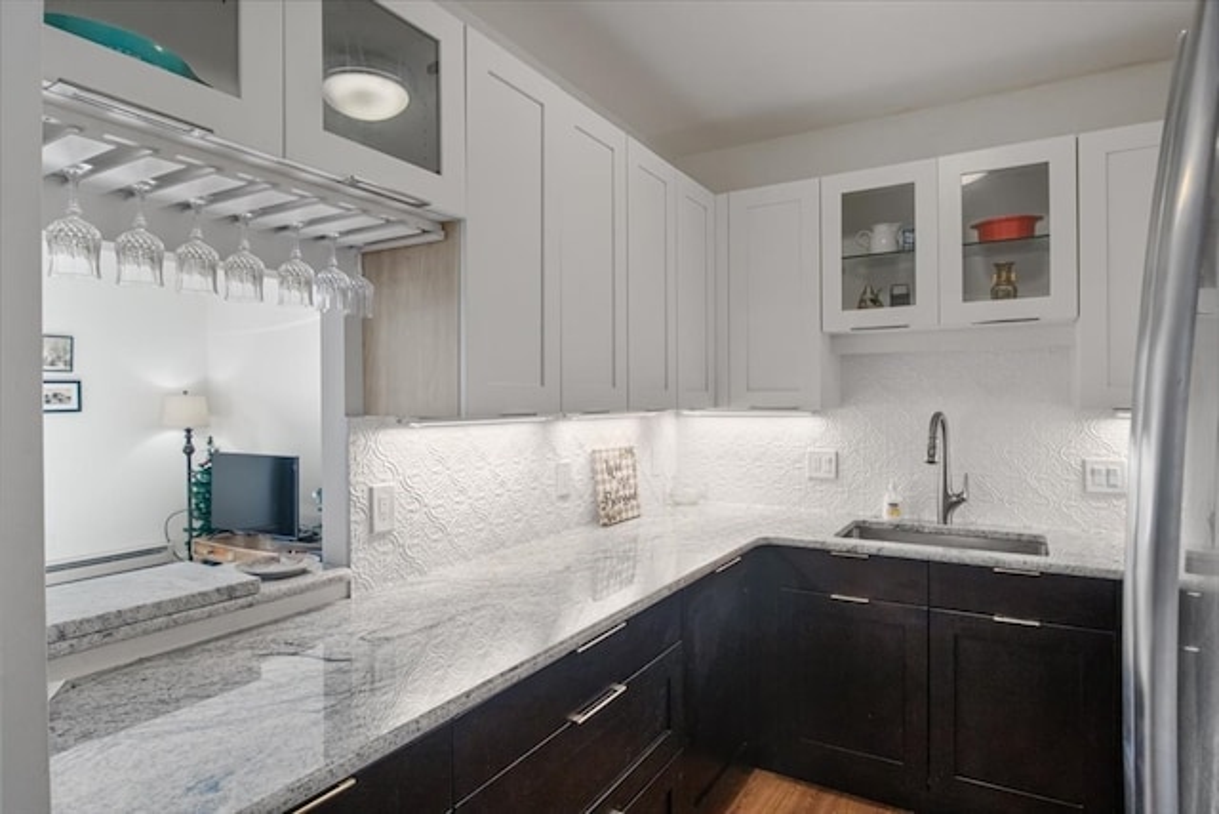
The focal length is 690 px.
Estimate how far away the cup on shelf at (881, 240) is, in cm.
263.1
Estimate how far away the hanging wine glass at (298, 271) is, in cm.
143.5
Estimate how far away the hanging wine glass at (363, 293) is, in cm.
156.2
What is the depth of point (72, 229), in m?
1.045
